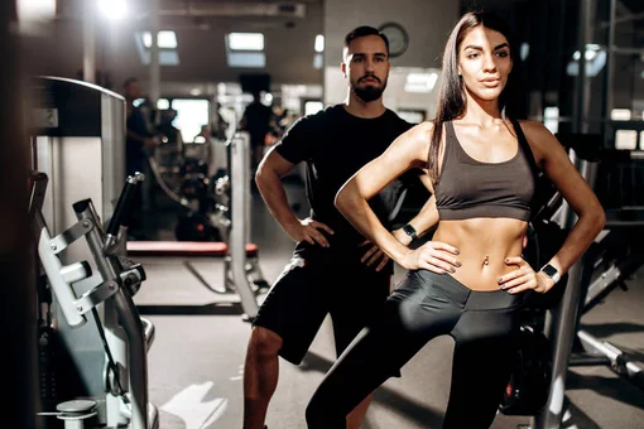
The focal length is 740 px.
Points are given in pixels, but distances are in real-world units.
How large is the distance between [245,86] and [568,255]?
15.3 meters

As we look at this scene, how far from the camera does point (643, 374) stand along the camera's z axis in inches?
135

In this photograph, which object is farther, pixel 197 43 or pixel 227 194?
pixel 197 43

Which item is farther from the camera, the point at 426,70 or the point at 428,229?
the point at 426,70

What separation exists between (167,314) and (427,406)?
2.23 m

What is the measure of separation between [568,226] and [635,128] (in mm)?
6490

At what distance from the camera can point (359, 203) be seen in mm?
1985

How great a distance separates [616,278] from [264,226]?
6471 millimetres

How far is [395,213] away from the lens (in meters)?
2.44

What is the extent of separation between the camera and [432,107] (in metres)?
11.4

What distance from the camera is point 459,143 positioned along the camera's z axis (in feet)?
6.04

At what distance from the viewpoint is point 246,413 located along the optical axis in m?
2.30

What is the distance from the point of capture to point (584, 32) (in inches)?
395

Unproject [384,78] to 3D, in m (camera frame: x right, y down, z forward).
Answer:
(0.20, -0.44, 2.38)

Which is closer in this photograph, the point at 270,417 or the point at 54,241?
the point at 54,241

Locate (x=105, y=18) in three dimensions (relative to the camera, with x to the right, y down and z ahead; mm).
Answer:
(-3375, -3062, 11581)

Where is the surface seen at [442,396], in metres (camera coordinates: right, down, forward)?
(0.56, 0.85, 3.44)

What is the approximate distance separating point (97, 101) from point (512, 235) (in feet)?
5.17

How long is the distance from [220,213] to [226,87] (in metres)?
12.8

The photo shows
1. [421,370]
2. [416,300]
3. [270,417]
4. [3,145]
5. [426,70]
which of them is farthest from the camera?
[426,70]

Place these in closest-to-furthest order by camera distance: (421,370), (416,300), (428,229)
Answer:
(416,300)
(428,229)
(421,370)

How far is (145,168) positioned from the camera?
8986 millimetres

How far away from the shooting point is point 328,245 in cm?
231
